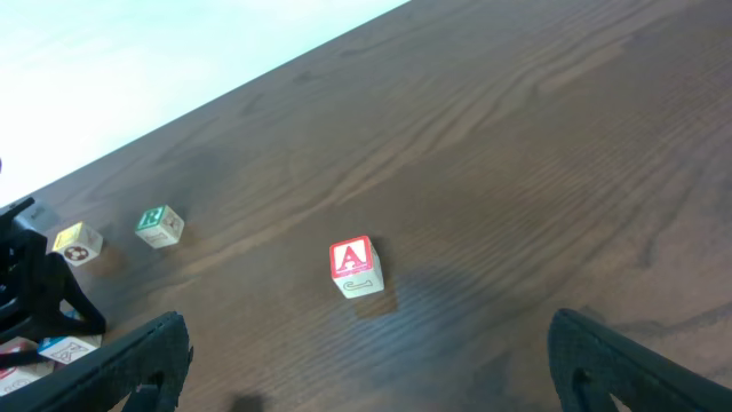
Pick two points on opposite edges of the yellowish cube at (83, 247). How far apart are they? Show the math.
Actual span ~ 4.3 cm
Endpoints: (62, 231), (95, 257)
Apparent span = sqrt((95 - 62)**2 + (257 - 231)**2) = 42 px
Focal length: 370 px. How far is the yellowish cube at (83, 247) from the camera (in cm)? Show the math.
Depth = focal length * actual span / apparent span = 370 * 4.3 / 42 = 37.9 cm
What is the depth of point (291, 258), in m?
0.317
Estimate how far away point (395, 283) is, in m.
0.271
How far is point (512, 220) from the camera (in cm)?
27.4
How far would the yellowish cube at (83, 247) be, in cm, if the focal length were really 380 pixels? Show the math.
Depth = focal length * actual span / apparent span = 380 * 4.3 / 42 = 38.9 cm
